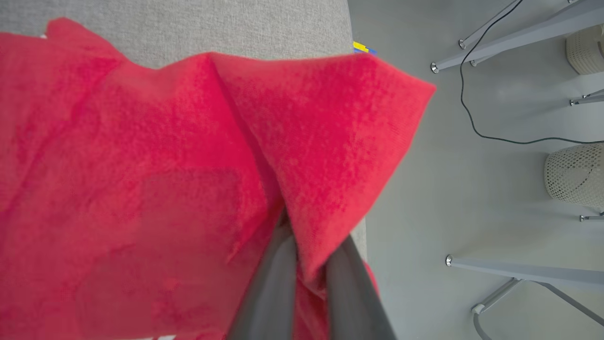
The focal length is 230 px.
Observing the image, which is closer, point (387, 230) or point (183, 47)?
point (183, 47)

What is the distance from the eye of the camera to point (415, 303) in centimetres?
84.0

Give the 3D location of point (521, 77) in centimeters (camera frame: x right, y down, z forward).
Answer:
(115.0, -47.2, 115.8)

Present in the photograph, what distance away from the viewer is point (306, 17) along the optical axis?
0.702 ft

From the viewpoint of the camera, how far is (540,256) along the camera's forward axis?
1.12 meters

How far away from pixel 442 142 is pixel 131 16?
105.6 centimetres

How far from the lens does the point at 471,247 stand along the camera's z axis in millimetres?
967

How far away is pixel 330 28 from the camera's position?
229 millimetres

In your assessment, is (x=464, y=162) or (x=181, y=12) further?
(x=464, y=162)

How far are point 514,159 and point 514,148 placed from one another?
52mm

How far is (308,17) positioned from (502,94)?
133.7 centimetres

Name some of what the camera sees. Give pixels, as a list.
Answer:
- garment (142, 165)
- perforated white basket (575, 174)
- cable (490, 137)

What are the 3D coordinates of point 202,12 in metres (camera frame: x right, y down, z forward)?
(-0.072, -0.115, 0.168)

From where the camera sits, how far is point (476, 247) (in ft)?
3.21

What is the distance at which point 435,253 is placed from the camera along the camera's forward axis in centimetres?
89.1

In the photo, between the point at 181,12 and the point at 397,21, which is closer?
the point at 181,12

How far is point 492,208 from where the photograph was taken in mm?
1021

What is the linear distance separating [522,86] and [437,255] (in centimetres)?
102.0
